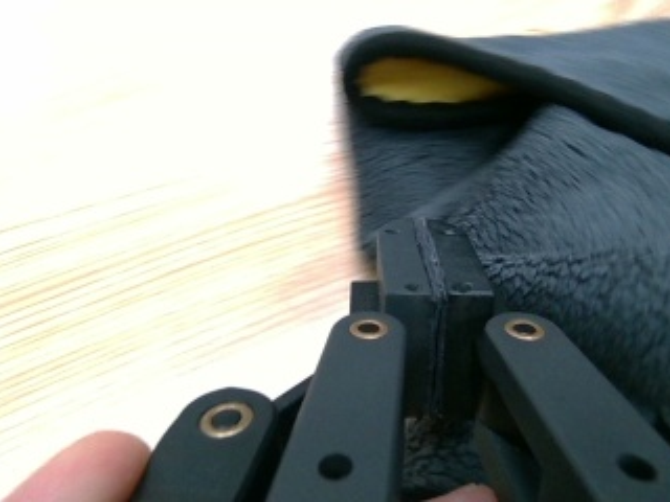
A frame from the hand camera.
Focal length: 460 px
Q1. i need the depth for point column 162, row 304
A1. 5.2 inches.

Q2. Given point column 342, row 183 and point column 86, row 356, return the one farther from the camera.
A2. Point column 342, row 183.

Q3. Camera distance of point column 622, row 241?
A3. 4.1 inches.

Q4. what is distance between point column 610, row 120 and point column 622, row 241
A4. 2.2 inches.

Q5. Depth of point column 534, row 183 from the viewer?
A5. 5.0 inches.

Q6. Range to point column 61, row 413?
A6. 4.7 inches.

Q7. At what distance from the camera does point column 610, row 120 appear?
A7. 5.5 inches.

